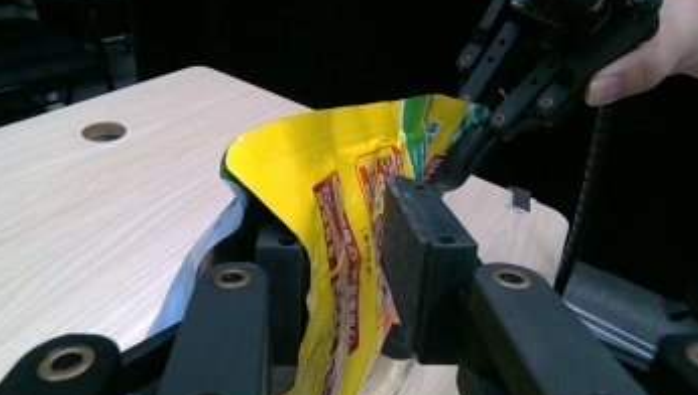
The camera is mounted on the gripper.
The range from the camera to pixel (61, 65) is 44 inches.
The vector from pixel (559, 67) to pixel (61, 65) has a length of 50 inches.
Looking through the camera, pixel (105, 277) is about 13 inches away.
